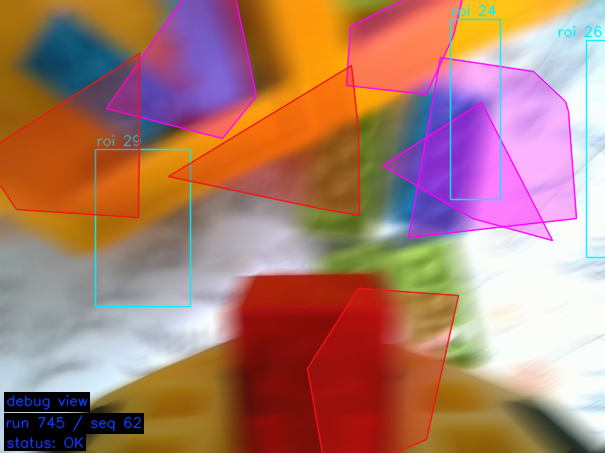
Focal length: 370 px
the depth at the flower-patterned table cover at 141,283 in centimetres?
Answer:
18.2 cm from the camera.
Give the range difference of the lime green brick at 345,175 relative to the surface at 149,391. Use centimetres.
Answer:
By about 9.2 cm.
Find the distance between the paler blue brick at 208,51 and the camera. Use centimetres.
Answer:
Close to 14.7 cm.
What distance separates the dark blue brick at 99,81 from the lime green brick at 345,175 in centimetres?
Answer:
About 11.3 cm, straight-line.
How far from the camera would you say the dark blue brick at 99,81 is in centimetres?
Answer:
Close to 15.5 cm.
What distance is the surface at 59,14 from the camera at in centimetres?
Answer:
The depth is 15.2 cm.
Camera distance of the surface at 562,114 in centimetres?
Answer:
Its depth is about 18.4 cm.
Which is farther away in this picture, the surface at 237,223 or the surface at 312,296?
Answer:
It's the surface at 237,223.
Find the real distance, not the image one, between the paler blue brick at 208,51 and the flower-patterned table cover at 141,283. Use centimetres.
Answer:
roughly 11.3 cm
